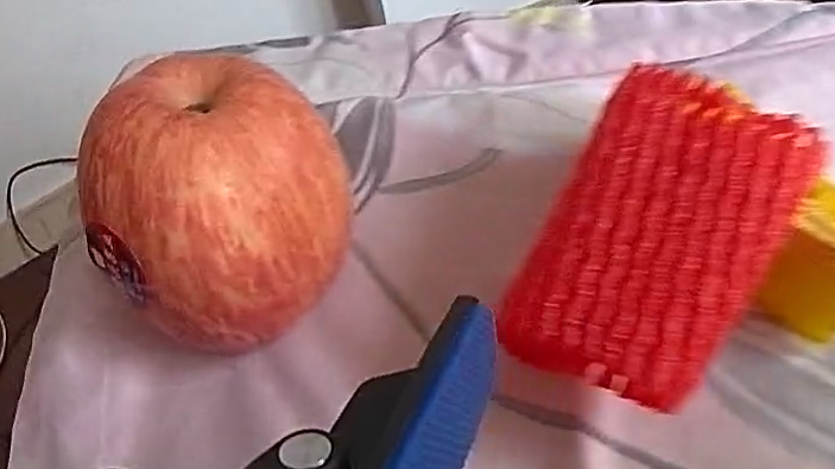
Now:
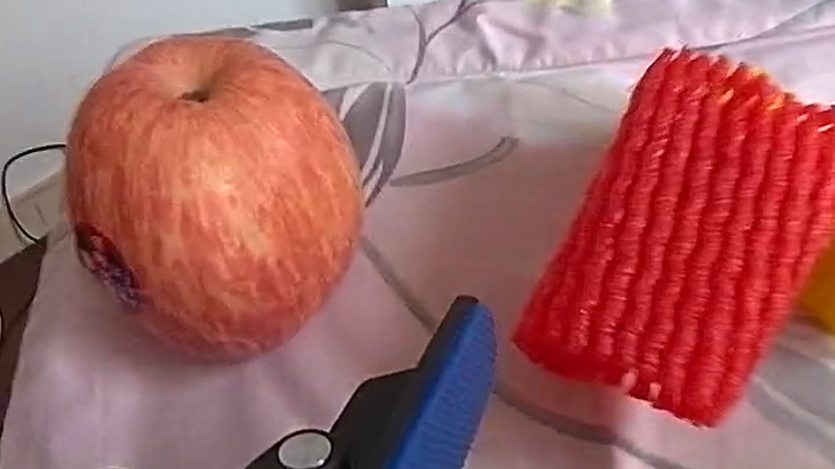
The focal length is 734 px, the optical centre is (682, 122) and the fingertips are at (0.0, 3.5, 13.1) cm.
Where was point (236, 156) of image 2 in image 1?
[236, 162]
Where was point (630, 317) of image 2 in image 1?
[596, 311]
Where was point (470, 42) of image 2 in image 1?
[457, 58]
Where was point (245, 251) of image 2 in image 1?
[243, 249]
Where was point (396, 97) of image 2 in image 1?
[386, 111]
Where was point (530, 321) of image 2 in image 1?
[505, 316]
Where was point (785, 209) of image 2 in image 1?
[742, 211]
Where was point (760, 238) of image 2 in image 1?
[718, 238]
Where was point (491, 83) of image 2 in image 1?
[475, 97]
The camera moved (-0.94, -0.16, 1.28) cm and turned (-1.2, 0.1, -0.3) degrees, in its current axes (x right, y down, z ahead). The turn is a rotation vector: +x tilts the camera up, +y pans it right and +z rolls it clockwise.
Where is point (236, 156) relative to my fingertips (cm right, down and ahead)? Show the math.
Match in image 1: (236, 162)
Lens distortion: too large to triangulate
Depth by eye ≈ 14.1 cm
Right of the camera ≈ -9.9 cm
Down from the camera ≈ 0.7 cm
From the fingertips = (right, down, depth) − fingertips = (-9.9, 0.7, 14.1) − (0.0, 3.5, 13.1) = (-9.9, -2.8, 1.0) cm
Between the fingers? no
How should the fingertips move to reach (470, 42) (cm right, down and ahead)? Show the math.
Match in image 1: (457, 58)
Lens distortion: too large to triangulate
Depth by eye ≈ 24.3 cm
Right of the camera ≈ -7.2 cm
Down from the camera ≈ -2.8 cm
From the fingertips = (right, down, depth) − fingertips = (-7.2, -2.8, 24.3) − (0.0, 3.5, 13.1) = (-7.2, -6.3, 11.2) cm
Between the fingers? no
